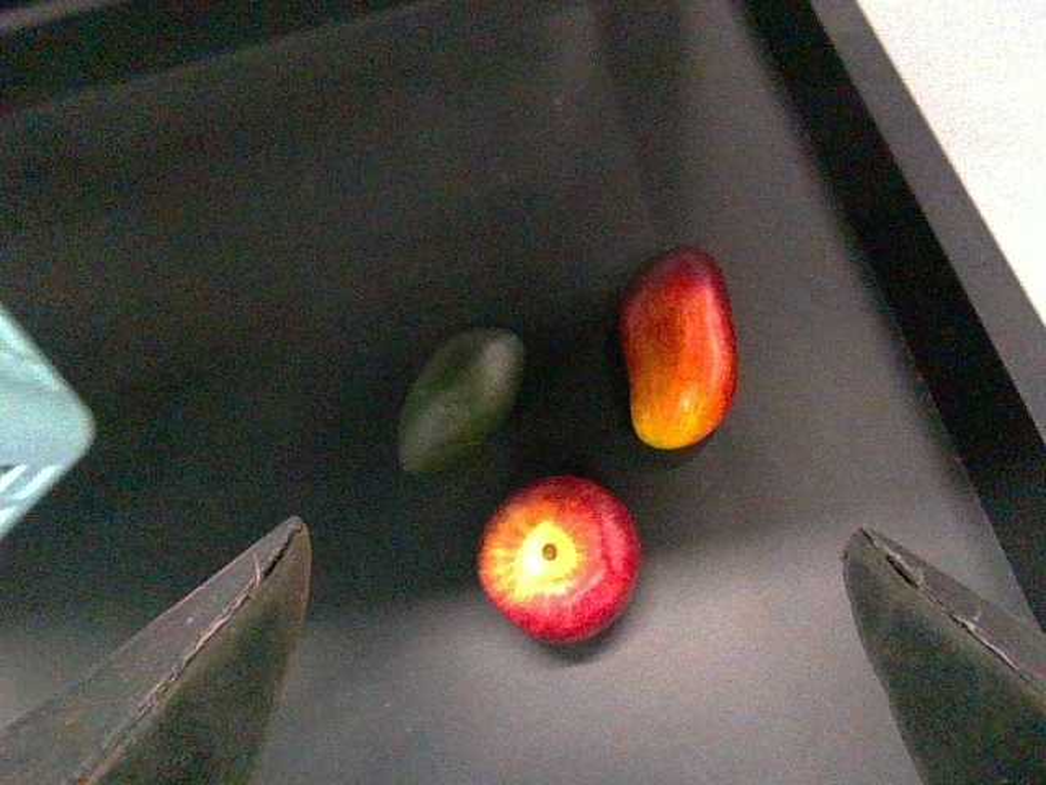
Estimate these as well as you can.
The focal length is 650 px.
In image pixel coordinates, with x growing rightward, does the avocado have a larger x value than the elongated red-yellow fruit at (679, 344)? No.
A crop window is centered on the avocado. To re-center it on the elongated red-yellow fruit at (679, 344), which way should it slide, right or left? Right.
